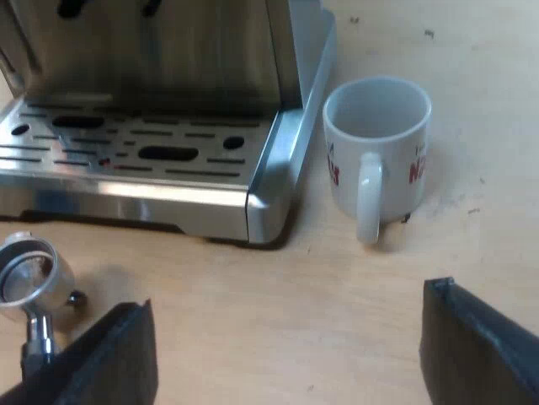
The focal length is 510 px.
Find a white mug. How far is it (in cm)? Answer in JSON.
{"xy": [377, 143], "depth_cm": 36.9}
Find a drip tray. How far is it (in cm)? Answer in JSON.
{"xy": [135, 152], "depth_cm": 45.8}
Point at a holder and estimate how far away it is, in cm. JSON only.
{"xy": [29, 278], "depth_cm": 39.2}
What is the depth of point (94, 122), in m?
0.50
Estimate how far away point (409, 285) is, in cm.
39.3
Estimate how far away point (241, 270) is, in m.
0.42
